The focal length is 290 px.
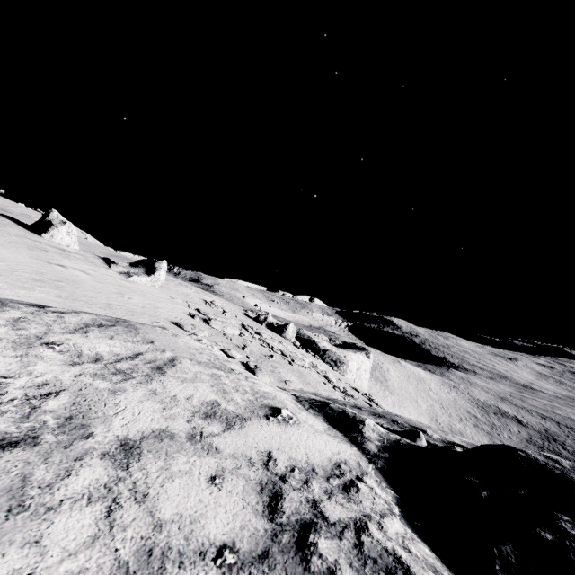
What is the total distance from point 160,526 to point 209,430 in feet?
6.81

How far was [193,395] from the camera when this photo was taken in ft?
21.9

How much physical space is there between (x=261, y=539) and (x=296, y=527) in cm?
54

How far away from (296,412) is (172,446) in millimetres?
3846

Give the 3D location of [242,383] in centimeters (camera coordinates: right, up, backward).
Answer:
(-135, -284, -853)

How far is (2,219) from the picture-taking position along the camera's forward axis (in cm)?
1939

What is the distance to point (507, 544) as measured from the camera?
467 cm

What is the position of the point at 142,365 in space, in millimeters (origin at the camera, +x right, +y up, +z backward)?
(-3655, -1958, -7242)

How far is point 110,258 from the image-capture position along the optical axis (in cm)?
2661

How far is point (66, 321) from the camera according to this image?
27.0 ft

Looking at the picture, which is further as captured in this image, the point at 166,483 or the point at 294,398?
the point at 294,398

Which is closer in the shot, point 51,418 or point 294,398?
point 51,418

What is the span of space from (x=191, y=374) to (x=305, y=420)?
127 inches

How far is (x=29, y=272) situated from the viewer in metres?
12.3

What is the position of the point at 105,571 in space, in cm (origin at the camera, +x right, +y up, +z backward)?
(-186, -290, -293)

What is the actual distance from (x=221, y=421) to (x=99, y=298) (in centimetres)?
1095

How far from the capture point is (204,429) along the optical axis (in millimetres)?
5598

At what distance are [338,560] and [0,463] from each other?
4.47 m

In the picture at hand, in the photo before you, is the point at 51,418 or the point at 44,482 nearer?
the point at 44,482

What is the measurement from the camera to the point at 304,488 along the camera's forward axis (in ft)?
16.0

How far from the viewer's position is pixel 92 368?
6.32 m

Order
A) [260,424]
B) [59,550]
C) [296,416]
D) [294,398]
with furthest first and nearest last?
[294,398] → [296,416] → [260,424] → [59,550]

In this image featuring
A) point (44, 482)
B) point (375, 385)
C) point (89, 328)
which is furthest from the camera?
point (375, 385)
